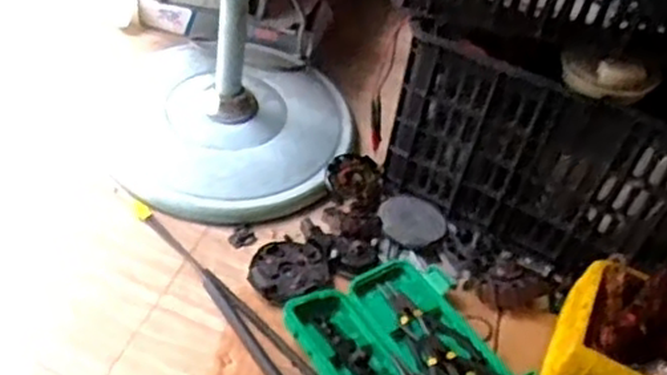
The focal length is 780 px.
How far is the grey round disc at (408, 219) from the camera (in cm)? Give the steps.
Opposite edges: (381, 222), (447, 222)
Real size ≈ 9.4 cm
Size in pixels = 447 - 381 = 66 px
Depth = focal length * real size / size in pixels = 780 * 9.4 / 66 = 111.1 cm
